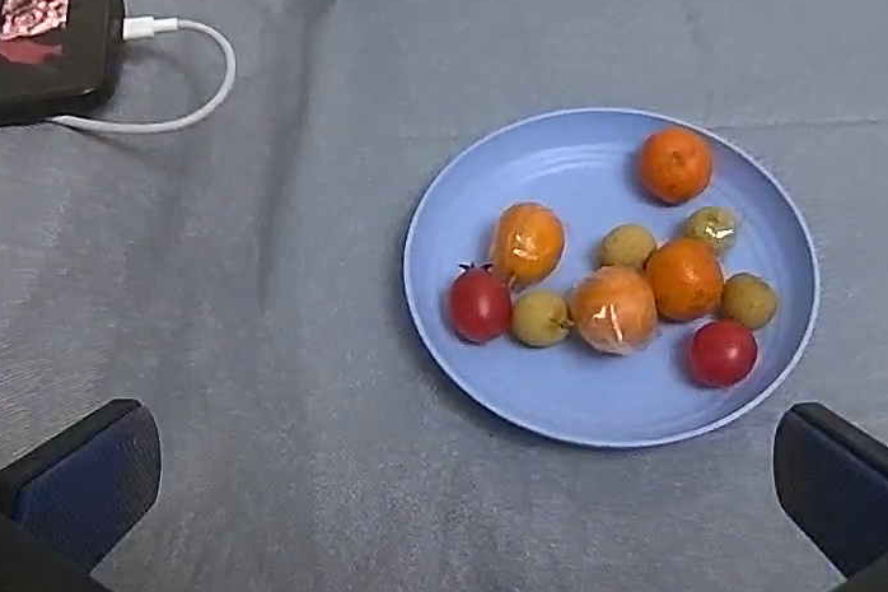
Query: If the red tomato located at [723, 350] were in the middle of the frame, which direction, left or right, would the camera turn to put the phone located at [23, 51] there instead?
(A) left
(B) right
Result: A
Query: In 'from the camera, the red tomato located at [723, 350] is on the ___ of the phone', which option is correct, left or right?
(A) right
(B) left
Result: A
